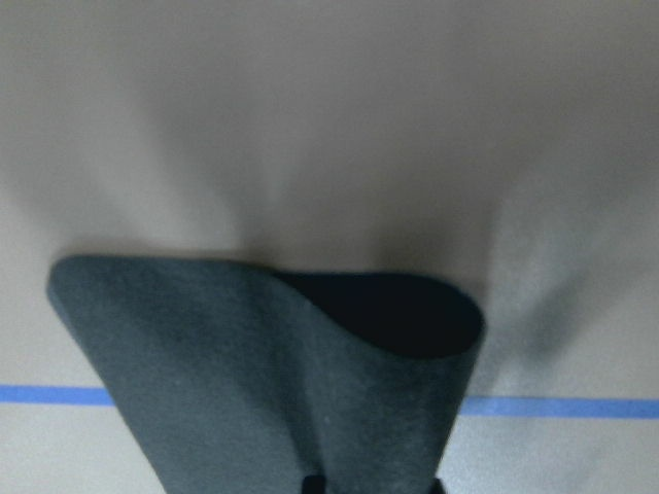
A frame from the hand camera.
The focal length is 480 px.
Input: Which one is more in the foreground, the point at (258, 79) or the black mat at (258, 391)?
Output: the point at (258, 79)
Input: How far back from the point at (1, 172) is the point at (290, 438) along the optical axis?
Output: 3.9 centimeters
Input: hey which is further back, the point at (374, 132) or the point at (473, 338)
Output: the point at (473, 338)
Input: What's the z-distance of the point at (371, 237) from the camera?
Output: 9.6 centimeters
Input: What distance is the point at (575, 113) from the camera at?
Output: 7.6 centimeters
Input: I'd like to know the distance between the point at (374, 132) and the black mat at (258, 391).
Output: 7.4 centimeters
